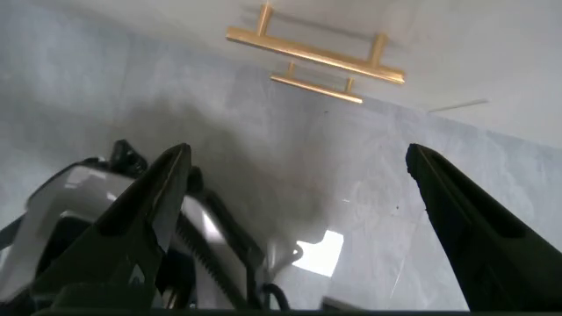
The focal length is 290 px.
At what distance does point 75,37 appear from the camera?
709 mm

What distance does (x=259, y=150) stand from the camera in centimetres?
67.8

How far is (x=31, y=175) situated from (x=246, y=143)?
0.610 metres

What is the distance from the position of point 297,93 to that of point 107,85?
1.545 ft

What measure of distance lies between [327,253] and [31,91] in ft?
2.813

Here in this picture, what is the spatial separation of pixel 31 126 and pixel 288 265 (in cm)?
76.1

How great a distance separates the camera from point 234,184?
2.302 ft

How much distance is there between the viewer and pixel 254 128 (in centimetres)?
67.3

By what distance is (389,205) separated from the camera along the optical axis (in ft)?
2.187

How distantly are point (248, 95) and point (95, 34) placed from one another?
413mm

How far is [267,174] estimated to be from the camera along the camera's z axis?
2.248ft

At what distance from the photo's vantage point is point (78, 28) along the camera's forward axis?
2.319ft

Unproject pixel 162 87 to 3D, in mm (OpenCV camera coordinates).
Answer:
(-284, -167, 693)

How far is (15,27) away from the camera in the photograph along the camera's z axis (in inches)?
28.53

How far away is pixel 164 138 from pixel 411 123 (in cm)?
57.8

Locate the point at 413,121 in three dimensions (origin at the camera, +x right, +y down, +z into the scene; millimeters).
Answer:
(296, -77, 639)

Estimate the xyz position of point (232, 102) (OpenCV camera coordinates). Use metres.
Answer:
(-0.111, -0.126, 0.672)

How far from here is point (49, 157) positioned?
75.6 cm
